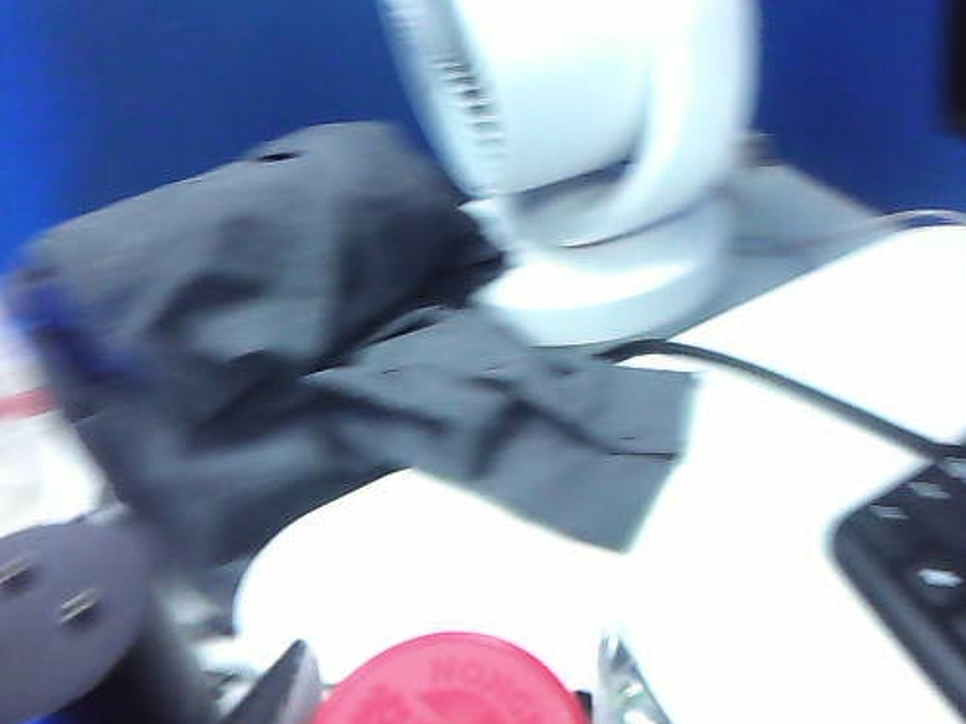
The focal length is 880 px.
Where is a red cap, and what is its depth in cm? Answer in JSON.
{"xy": [446, 701], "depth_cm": 8.7}
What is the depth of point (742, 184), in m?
0.720
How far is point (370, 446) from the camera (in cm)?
45.2
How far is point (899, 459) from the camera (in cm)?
40.2
